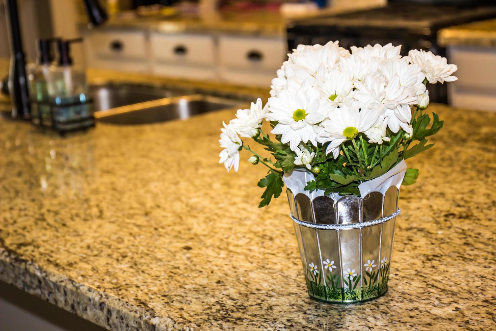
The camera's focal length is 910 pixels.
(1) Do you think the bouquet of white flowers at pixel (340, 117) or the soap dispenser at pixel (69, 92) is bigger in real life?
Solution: Size-wise, of the bouquet of white flowers at pixel (340, 117) and the soap dispenser at pixel (69, 92), the bigger one is the bouquet of white flowers.
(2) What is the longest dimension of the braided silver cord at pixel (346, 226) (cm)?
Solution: The span of the braided silver cord at pixel (346, 226) along its longest direction is 12.5 cm.
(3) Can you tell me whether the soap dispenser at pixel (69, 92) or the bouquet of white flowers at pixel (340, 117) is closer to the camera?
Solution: In this photo, of the soap dispenser at pixel (69, 92) and the bouquet of white flowers at pixel (340, 117), the one closer to the camera is the bouquet of white flowers.
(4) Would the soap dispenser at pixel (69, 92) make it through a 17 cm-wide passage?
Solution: yes
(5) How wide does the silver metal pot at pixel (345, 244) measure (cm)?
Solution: Side to side, the width of the silver metal pot at pixel (345, 244) is about 12.8 cm.
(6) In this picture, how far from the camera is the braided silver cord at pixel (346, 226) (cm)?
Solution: The braided silver cord at pixel (346, 226) has a depth from the camera of 106.6 cm.
